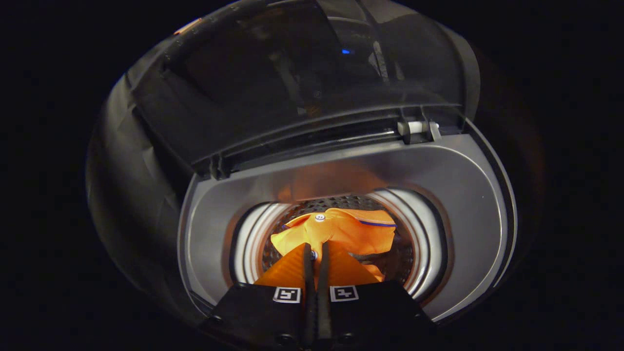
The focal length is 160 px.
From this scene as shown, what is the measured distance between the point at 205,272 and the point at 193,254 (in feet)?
0.107

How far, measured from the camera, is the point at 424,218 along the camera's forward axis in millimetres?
151

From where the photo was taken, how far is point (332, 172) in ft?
0.510

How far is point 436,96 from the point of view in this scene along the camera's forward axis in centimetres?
9.4

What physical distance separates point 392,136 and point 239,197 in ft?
0.659

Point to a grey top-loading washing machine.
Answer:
(458, 180)

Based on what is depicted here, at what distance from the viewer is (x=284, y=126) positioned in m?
0.142

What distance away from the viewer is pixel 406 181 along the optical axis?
15.6 centimetres

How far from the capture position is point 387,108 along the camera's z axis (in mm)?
118

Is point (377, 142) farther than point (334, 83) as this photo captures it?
Yes

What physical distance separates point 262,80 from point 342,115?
79 mm

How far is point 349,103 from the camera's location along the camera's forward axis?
119mm

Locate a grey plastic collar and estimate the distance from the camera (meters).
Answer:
(209, 229), 0.179 meters

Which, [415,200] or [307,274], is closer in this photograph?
[307,274]

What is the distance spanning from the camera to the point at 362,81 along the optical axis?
9.9cm

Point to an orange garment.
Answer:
[341, 231]

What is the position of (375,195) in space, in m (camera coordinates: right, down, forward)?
(0.074, 0.019, 0.188)

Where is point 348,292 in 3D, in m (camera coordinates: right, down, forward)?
(0.016, 0.063, 0.060)

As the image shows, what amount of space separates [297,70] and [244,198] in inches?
7.27

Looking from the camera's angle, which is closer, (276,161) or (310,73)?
(310,73)
